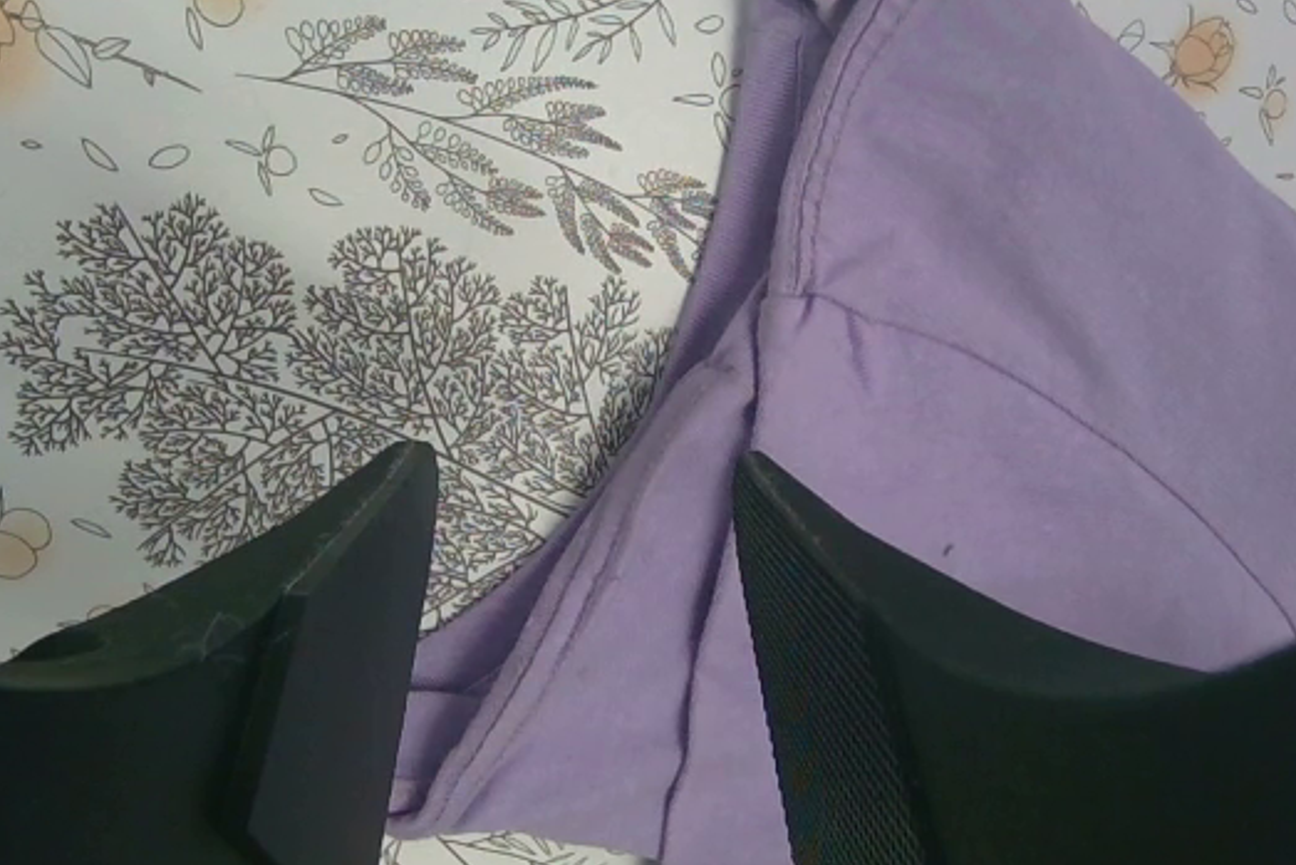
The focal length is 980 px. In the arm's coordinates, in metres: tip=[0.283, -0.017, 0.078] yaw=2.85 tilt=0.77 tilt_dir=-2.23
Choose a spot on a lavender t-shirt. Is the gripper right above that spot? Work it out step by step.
Lavender t-shirt: pixel (997, 301)
Where the gripper would land: (484, 390)
Error right in the picture ~ 0.130 m
Error up in the picture ~ 0.015 m
Picture right, in the arm's axes = (cos(yaw), sin(yaw)) = (cos(2.85), sin(2.85)) = (-0.958, 0.287)
Picture up, in the arm's axes = (-sin(yaw), cos(yaw)) = (-0.287, -0.958)
Move = error right * picture right + error up * picture up = 0.130 * (-0.958, 0.287) + 0.015 * (-0.287, -0.958) = (-0.129, 0.023) m
Goal = tip + move = (0.283, -0.017) + (-0.129, 0.023) = (0.154, 0.006) m
Length of the move = sqrt((-0.129)**2 + 0.023**2) = 0.131 m
Lined up (within 0.02 m)? 0.131 >= 0.02, so no
